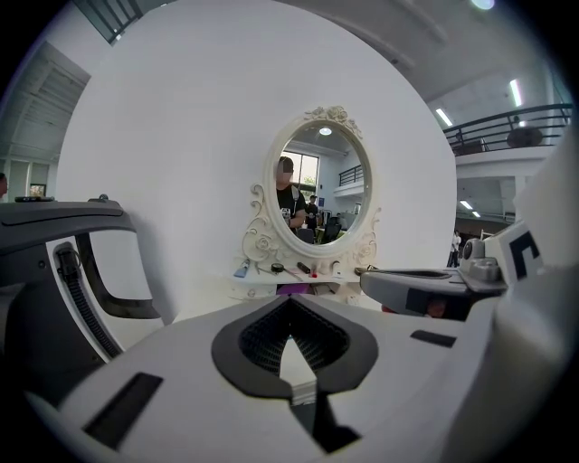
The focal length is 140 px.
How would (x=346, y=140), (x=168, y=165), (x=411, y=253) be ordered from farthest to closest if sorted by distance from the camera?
(x=411, y=253)
(x=346, y=140)
(x=168, y=165)

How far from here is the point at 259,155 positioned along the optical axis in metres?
0.482

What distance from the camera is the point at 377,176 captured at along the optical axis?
58.4cm

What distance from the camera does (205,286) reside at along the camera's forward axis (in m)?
0.461

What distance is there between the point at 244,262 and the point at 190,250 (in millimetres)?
240

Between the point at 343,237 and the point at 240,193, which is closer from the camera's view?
the point at 240,193

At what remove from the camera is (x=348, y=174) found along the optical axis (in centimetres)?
61.1

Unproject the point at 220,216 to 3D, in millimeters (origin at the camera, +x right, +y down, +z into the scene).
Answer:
(-265, -53, 493)

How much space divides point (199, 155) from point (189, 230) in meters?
0.297

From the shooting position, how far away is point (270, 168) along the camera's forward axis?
493 millimetres

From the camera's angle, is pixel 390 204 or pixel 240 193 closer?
pixel 240 193

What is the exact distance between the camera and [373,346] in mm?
42

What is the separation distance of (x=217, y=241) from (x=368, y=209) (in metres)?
0.689

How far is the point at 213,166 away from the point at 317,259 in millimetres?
568

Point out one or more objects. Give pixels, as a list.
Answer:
- mirror (321, 195)

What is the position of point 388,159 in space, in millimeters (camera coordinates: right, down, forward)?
(526, -375, 582)

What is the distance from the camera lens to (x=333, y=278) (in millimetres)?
501

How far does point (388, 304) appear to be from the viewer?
10.0 cm
